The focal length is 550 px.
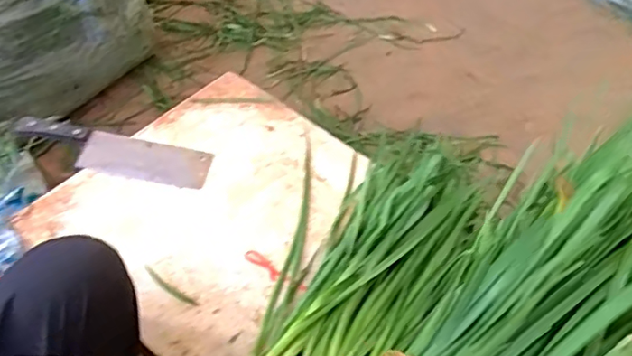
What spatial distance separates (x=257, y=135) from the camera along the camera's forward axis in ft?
2.71

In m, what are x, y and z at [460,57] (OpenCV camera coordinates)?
(0.394, -0.328, 1.510)

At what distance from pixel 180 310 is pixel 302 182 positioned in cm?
24.7

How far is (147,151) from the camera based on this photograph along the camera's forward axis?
0.78 m

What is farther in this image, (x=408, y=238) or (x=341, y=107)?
(x=341, y=107)

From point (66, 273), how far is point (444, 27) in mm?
1346

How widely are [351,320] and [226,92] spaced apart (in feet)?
1.41

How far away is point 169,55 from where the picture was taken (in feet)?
4.49

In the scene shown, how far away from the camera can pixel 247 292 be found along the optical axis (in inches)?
25.88

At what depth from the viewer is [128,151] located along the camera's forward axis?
2.527 feet

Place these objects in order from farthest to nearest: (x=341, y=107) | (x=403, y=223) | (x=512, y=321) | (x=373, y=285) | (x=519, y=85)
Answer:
(x=519, y=85)
(x=341, y=107)
(x=403, y=223)
(x=373, y=285)
(x=512, y=321)

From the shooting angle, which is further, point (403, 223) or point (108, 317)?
point (403, 223)

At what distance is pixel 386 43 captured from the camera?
4.923 ft

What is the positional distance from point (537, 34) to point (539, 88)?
24.1cm

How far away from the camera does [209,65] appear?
4.526 ft

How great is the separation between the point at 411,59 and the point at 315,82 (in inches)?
11.33

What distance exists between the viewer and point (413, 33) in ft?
5.06

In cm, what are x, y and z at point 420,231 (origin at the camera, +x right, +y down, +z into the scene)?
(12.9, 6.7, 68.4)

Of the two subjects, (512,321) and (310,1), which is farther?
(310,1)

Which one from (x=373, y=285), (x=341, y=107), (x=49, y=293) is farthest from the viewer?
(x=341, y=107)

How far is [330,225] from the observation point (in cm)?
72.8

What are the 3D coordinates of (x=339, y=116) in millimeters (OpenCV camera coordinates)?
(56, -144, 1293)

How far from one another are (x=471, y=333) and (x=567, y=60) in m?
1.38
